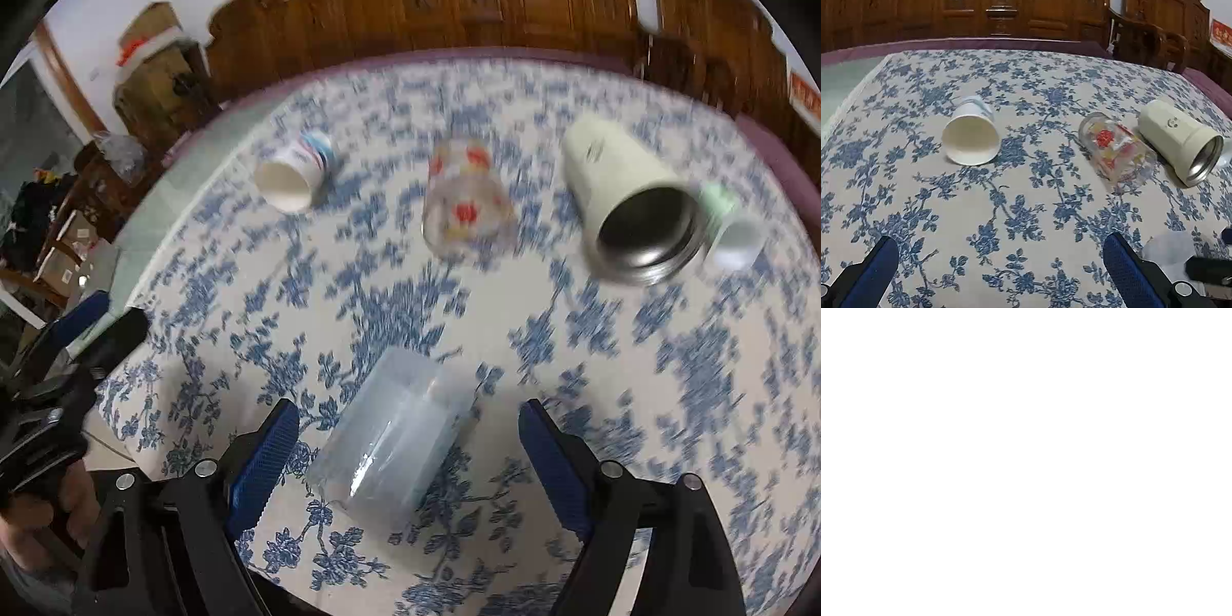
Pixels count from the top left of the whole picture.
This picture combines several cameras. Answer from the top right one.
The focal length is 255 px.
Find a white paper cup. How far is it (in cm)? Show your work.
Position in the image: (971, 136)
Opposite edges: (941, 142), (994, 124)
Size in pixels = sqrt((994 - 941)^2 + (142 - 124)^2) = 56 px
Actual size: about 6.7 cm
Distance = focal length * actual size / size in pixels = 255 * 6.7 / 56 = 30.5 cm
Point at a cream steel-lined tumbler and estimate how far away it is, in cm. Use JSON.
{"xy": [1181, 142], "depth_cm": 28.0}
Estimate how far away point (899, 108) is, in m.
0.416
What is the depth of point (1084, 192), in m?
0.292
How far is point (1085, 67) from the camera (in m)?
0.613
